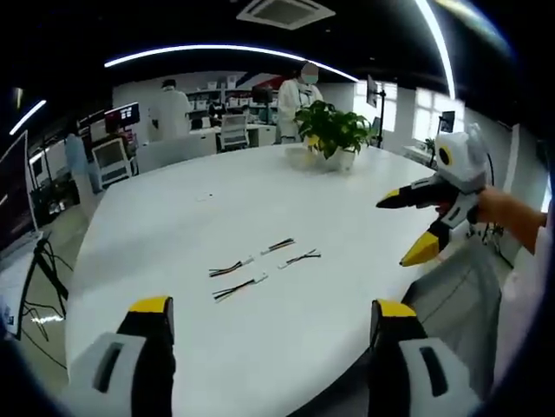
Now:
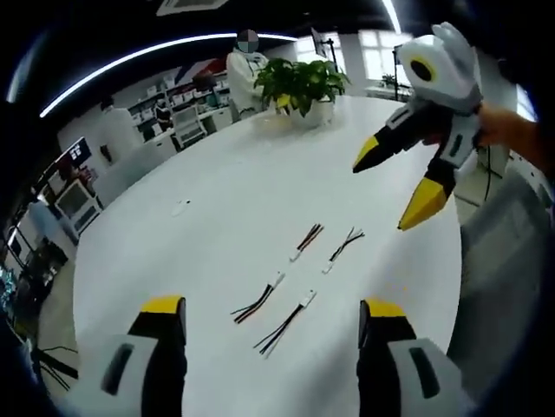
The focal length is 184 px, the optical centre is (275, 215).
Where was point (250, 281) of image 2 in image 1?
[229, 256]
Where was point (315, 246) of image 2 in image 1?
[282, 251]
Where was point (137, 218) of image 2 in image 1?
[166, 191]
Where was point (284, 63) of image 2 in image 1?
[325, 107]
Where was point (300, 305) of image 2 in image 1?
[253, 280]
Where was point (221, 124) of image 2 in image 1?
[264, 141]
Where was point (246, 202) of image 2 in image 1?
[252, 209]
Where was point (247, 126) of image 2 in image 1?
[281, 151]
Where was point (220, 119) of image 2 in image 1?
[265, 135]
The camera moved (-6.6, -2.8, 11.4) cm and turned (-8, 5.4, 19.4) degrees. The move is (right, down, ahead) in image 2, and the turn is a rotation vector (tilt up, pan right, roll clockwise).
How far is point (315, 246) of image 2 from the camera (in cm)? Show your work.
Same point in image 1: (282, 251)
Lens distortion: small
Corrected for the turn = (282, 251) rotated by (8, -5.4, -19.4) degrees = (272, 224)
Parallax in x = 272 - 315 = -43 px
Pixels from centre = 272 - 275 = -3 px
Depth = (focal length * move right - pixels from centre * move ahead) / parallax = (184 * (-6.6) - (-3) * 11.4) / (-43) = (-1214.4 - (-34.2)) / (-43) = -1180.2 / (-43) = 27.4 cm
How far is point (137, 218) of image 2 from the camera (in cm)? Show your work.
Same point in image 1: (166, 191)
Lens distortion: too large to triangulate
Depth ≈ 46.6 cm
